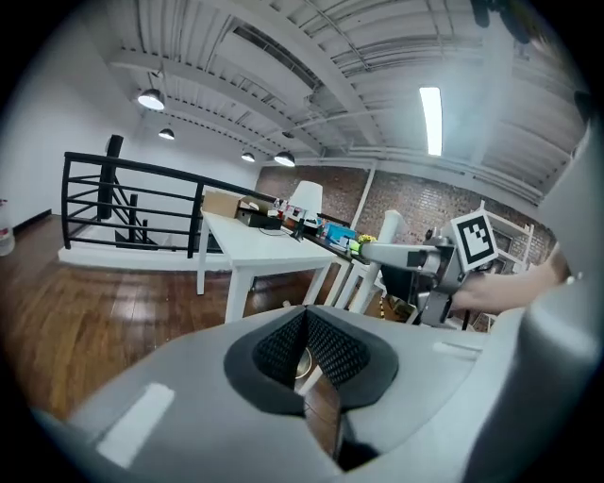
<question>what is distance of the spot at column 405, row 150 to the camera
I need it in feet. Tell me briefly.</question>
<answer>It's about 6.7 feet away.</answer>
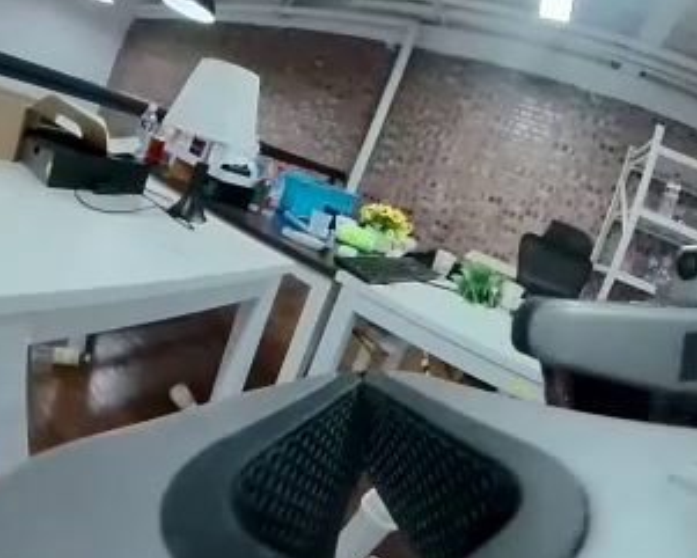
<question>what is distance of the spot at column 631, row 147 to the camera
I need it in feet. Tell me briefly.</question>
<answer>It's about 7.1 feet away.</answer>
